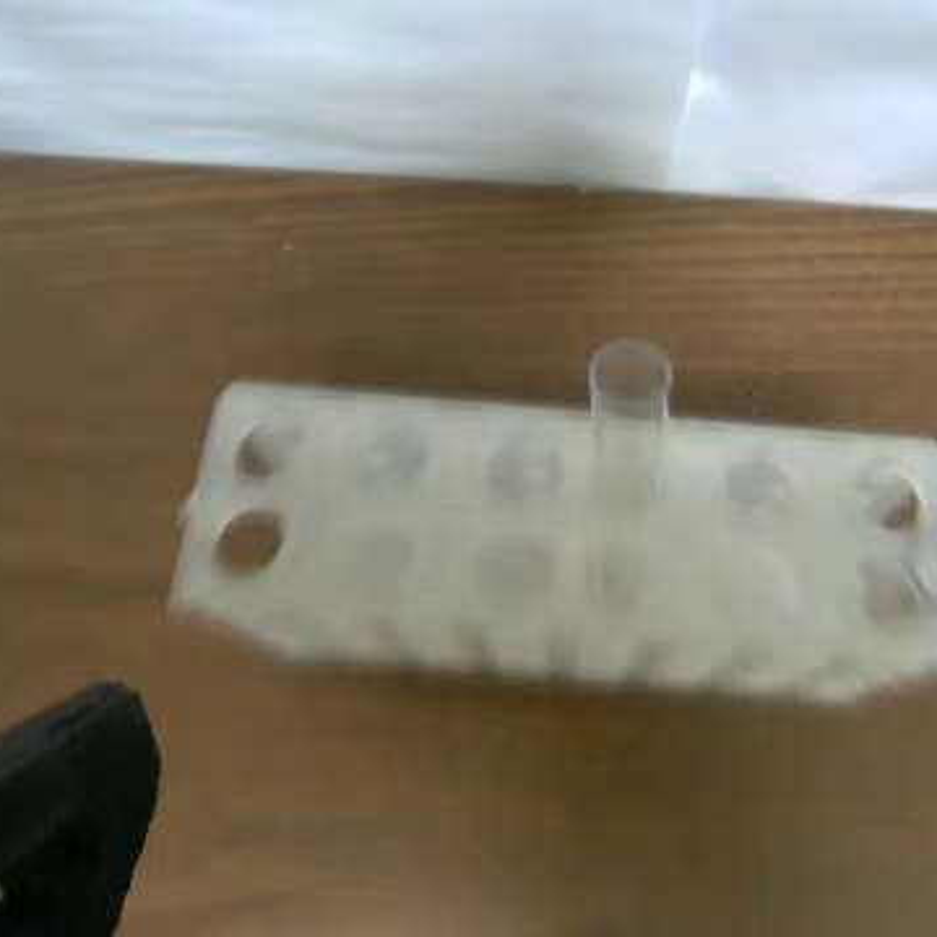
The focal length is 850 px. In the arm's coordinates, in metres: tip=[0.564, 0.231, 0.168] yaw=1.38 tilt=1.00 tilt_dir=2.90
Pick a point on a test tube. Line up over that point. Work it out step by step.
Test tube: at (625, 433)
Spot straight below the gripper: (565, 793)
Offset right in the picture ~ 0.011 m
Offset up in the picture ~ 0.079 m
Picture right, in the arm's axes = (cos(yaw), sin(yaw)) = (cos(1.38), sin(1.38)) = (0.190, 0.982)
Picture up, in the arm's axes = (-sin(yaw), cos(yaw)) = (-0.982, 0.190)
Move = offset right * picture right + offset up * picture up = 0.011 * (0.190, 0.982) + 0.079 * (-0.982, 0.190) = (-0.075, 0.026) m
New position = tip + move = (0.564, 0.231) + (-0.075, 0.026) = (0.489, 0.257) m
Length of the move = sqrt((-0.075)**2 + 0.026**2) = 0.079 m
Already lined up (within 0.02 m)? 0.079 >= 0.02, so no
